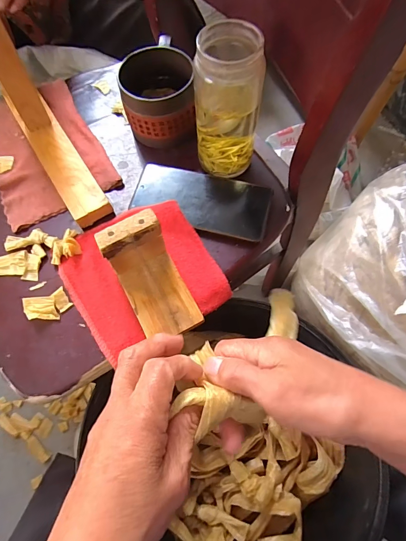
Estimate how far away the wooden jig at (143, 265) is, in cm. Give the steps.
Endpoints: (121, 220), (178, 334)
True size ~ 12.4 cm
Apparent size = sqrt((178 - 121)**2 + (334 - 220)**2) = 127 px
Focal length ~ 330 px
Depth = focal length * true size / apparent size = 330 * 12.4 / 127 = 32.2 cm
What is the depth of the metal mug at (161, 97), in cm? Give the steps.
Endpoints: (156, 46), (156, 148)
True size ~ 13.2 cm
Apparent size = 148 - 46 = 102 px
Depth = focal length * true size / apparent size = 330 * 13.2 / 102 = 42.7 cm
